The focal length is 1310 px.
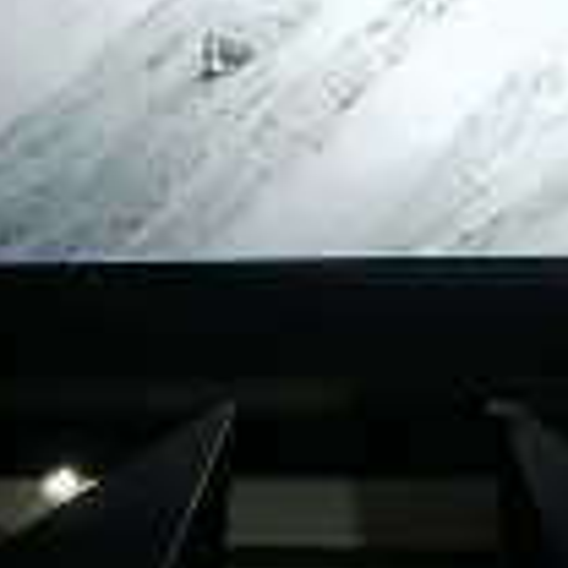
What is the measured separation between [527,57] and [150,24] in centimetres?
11.3

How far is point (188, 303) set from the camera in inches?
16.46

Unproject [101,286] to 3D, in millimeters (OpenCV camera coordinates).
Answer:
(-59, 1, 424)

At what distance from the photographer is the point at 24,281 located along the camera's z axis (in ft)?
1.411

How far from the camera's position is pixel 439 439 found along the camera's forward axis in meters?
0.410

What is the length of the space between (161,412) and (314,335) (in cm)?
5.9

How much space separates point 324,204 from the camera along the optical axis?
397 mm

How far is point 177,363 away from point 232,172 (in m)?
0.067

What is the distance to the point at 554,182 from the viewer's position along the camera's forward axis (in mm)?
377

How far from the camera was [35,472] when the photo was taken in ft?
1.477

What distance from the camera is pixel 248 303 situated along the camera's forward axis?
0.413 m

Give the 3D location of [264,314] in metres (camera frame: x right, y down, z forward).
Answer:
(-0.006, 0.009, 0.413)

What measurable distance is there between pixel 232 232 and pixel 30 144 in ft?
0.230

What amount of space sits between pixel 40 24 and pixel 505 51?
14.2 centimetres

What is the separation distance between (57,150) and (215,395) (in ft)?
0.305

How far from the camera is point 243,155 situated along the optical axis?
1.307ft

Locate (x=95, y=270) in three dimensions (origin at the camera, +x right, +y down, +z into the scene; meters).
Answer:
(-0.060, -0.004, 0.422)

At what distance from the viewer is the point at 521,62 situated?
1.210 ft
